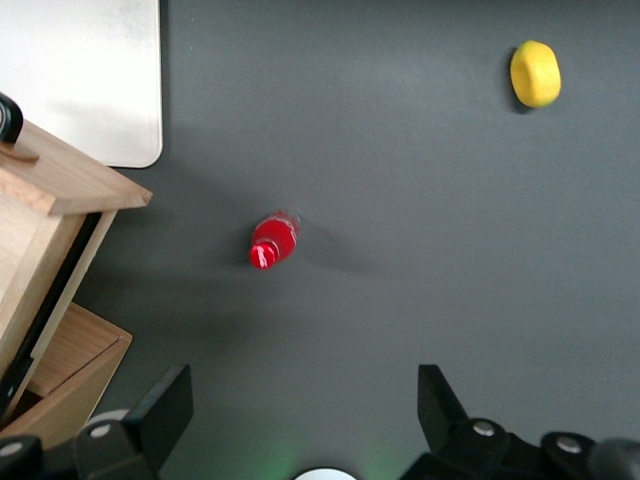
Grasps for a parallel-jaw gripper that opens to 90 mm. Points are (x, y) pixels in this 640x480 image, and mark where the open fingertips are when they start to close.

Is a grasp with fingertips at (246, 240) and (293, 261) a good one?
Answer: Yes

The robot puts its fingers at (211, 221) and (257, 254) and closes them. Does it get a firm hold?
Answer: No

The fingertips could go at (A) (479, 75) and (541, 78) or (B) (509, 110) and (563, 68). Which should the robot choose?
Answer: B

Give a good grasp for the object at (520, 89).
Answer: [[503, 90], [559, 63]]

